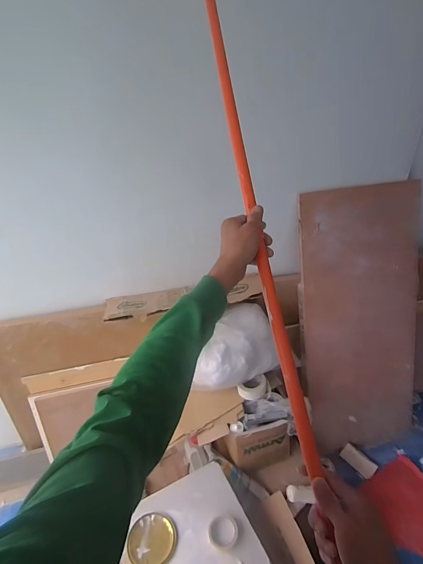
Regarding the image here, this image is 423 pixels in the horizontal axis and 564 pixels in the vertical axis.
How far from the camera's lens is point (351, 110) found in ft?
3.90

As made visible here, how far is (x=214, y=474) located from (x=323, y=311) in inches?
31.76

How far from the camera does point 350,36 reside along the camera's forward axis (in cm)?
110.9

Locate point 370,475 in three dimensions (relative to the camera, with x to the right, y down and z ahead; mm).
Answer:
(749, 913, 1538)

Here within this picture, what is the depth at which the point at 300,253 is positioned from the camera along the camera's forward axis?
137.7cm

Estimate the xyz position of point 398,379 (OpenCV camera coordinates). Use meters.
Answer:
(0.934, 0.485, 1.624)

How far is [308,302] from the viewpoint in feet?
4.72

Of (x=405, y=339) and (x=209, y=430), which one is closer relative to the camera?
(x=209, y=430)

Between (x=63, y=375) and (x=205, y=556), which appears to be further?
(x=63, y=375)

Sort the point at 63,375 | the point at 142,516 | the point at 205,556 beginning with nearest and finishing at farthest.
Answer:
the point at 205,556
the point at 142,516
the point at 63,375

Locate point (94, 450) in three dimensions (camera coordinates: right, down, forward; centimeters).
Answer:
(-11.1, 16.1, 31.1)

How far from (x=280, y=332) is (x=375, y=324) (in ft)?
4.19

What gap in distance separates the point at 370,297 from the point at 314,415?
0.61 metres

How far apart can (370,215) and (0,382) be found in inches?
67.66

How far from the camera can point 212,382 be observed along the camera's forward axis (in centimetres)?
117.2

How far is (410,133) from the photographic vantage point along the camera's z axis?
1.26 metres

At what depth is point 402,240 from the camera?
4.678 ft

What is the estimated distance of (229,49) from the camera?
1.14 metres

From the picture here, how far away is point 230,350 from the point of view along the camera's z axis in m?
1.19

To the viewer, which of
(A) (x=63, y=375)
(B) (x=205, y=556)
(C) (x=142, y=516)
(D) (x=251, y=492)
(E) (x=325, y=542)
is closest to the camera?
(E) (x=325, y=542)

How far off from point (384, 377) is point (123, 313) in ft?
4.25

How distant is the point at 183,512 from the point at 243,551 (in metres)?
0.23

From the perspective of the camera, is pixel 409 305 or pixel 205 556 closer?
pixel 205 556
